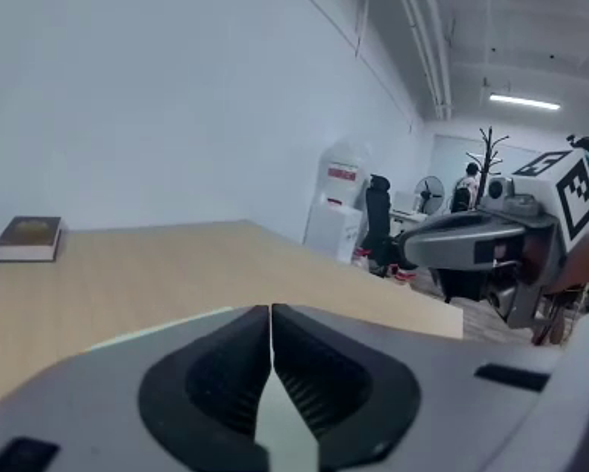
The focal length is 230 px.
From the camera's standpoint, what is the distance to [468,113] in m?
3.71

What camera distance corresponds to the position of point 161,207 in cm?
79.1

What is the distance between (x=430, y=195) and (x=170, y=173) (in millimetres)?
4737

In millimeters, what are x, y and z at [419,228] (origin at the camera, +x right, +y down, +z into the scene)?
(117, -4, 205)

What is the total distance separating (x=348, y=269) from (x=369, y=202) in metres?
1.50

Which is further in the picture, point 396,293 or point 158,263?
point 396,293

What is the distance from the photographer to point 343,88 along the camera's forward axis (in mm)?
1513

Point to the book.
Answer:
(29, 239)

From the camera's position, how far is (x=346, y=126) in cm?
170.8

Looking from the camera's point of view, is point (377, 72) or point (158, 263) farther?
point (377, 72)

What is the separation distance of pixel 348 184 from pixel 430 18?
198.6 centimetres

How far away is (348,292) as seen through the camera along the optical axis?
68.3 centimetres

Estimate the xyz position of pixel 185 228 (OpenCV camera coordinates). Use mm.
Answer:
(-430, -19, 852)

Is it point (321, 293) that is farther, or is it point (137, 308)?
point (321, 293)

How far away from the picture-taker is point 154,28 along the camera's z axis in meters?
0.49

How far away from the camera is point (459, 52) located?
2768mm

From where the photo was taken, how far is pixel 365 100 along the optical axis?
6.037 ft

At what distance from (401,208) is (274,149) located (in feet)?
7.10
